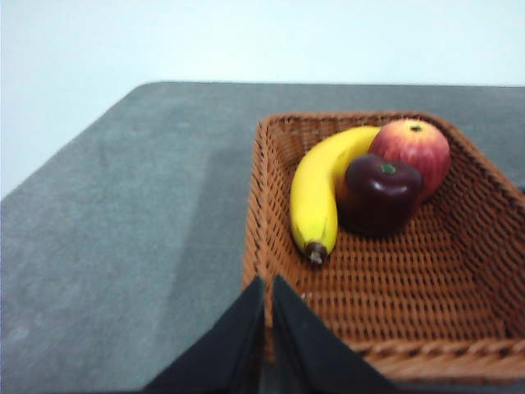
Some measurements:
[request] Not the length, the width: how wide is the dark purple-red apple?
[reply] About 5.4 cm.
[request] Out of the wicker basket and the red-orange fruit, which one is the farther away?
[reply] The red-orange fruit.
[request] What depth would a depth sensor at the camera report for the banana?
[reply] About 28.6 cm.
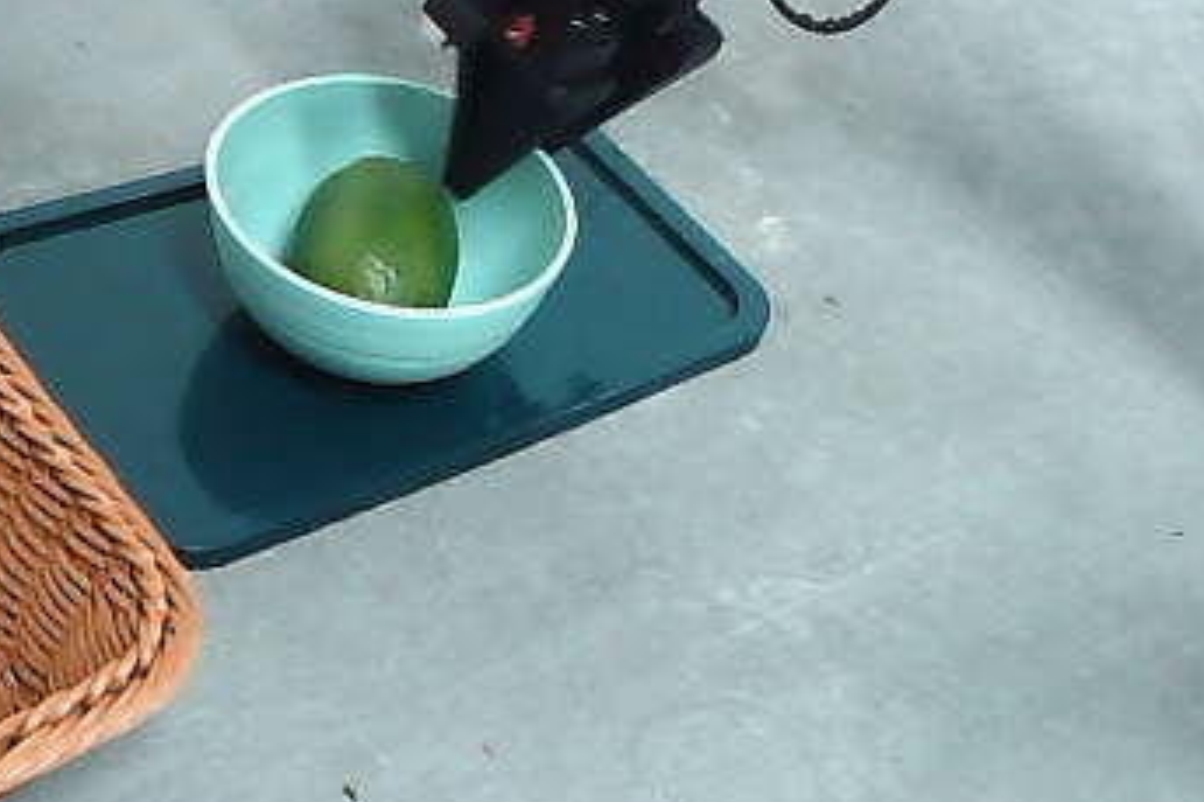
[request] Not the length, the width: how wide is the avocado?
[reply] About 5.1 cm.
[request] What depth would a depth sensor at the camera report for the avocado?
[reply] About 50.1 cm.
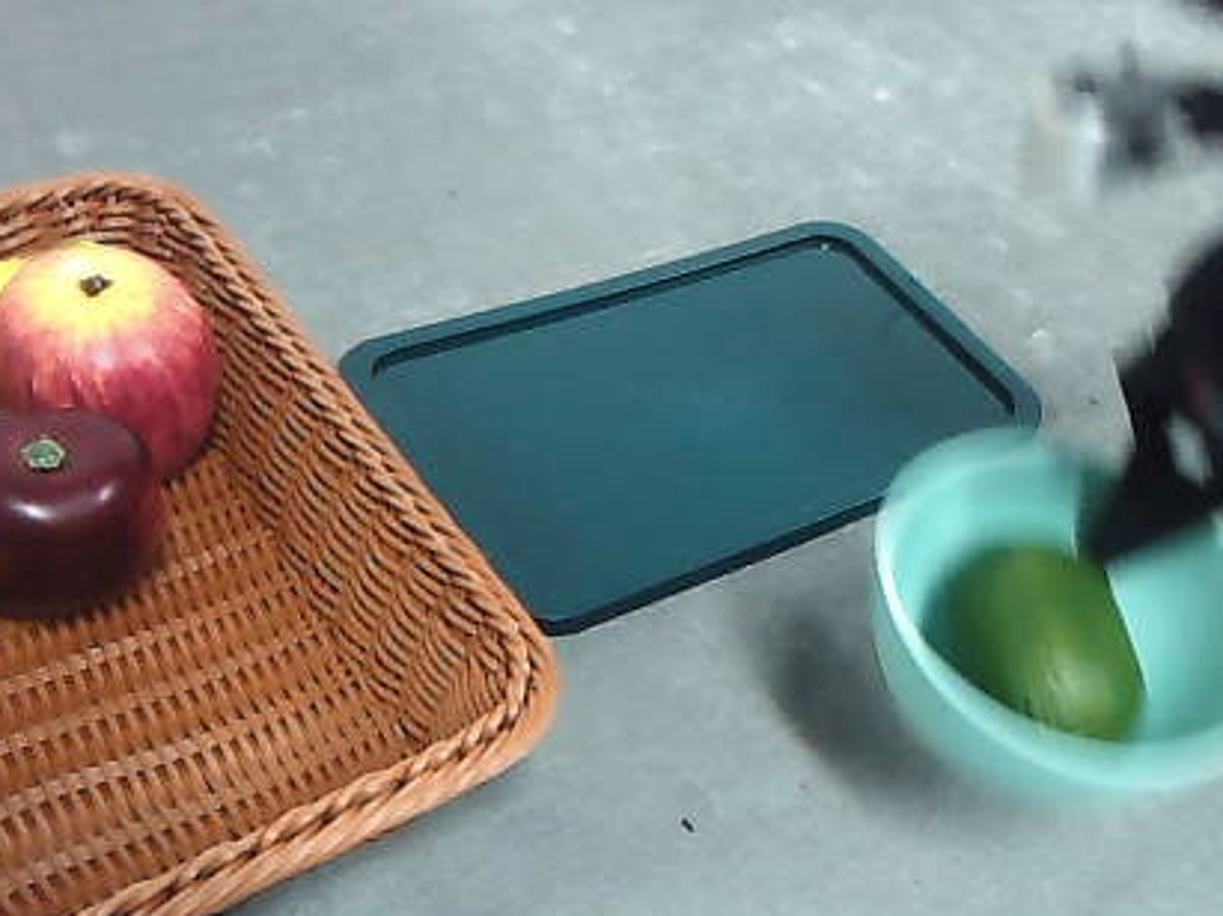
[request] What depth would a depth sensor at the camera report for the dark flat tray?
[reply] About 55.4 cm.
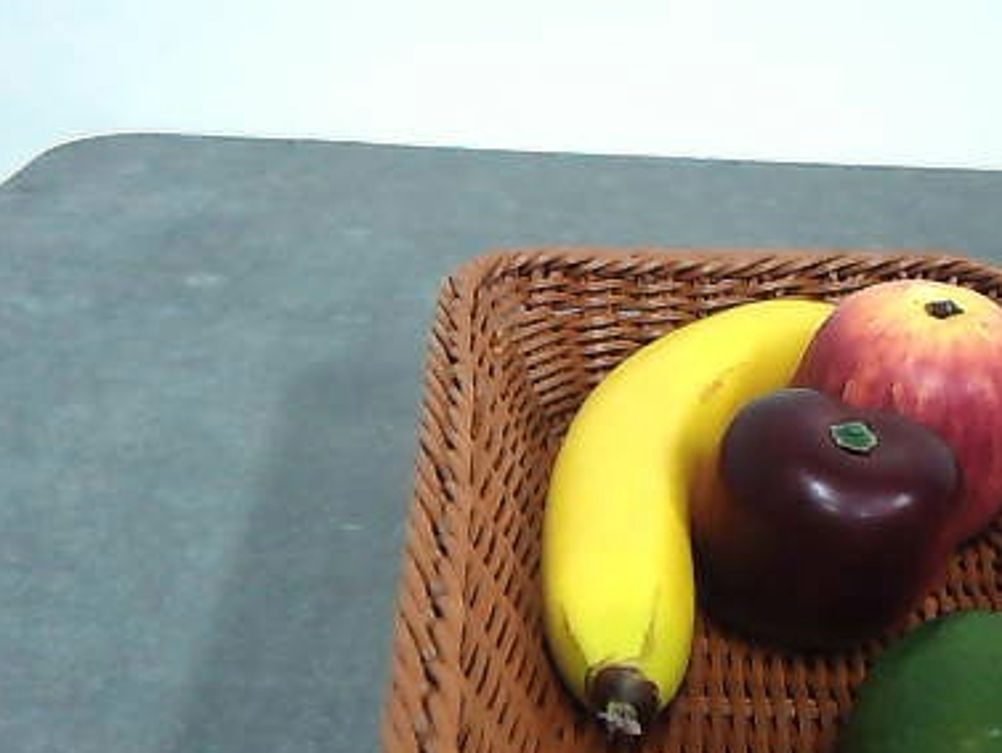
[request] What depth would a depth sensor at the camera report for the brown wicker basket?
[reply] About 22.7 cm.
